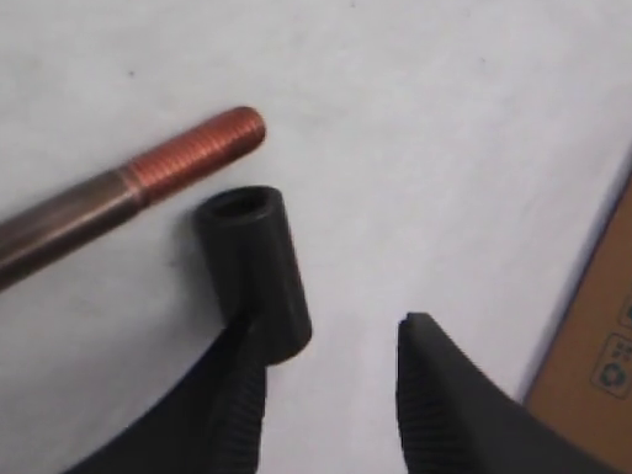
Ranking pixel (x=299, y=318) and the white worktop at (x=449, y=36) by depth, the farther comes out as the white worktop at (x=449, y=36).
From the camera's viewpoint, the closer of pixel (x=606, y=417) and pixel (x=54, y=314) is pixel (x=54, y=314).
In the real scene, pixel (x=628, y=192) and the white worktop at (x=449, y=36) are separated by 0.109 meters, point to point.
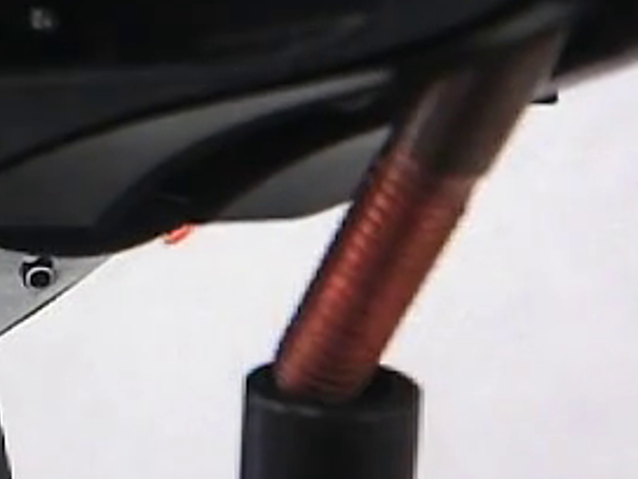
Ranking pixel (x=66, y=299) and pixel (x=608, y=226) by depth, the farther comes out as pixel (x=66, y=299).
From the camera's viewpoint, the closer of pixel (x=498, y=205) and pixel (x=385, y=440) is pixel (x=385, y=440).
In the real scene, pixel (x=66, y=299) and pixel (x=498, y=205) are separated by 0.260 meters, point to point.
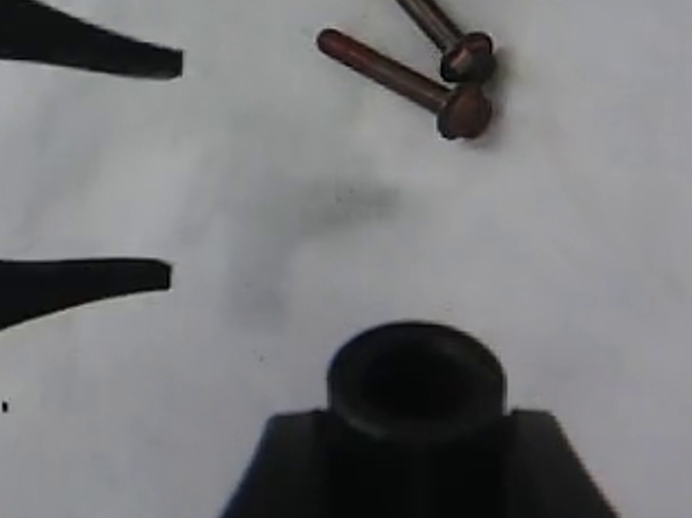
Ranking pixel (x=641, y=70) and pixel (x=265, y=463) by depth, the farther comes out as pixel (x=641, y=70).
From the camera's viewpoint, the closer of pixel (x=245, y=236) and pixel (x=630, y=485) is pixel (x=630, y=485).
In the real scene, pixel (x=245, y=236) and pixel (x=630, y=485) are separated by 0.156 meters, point to point.
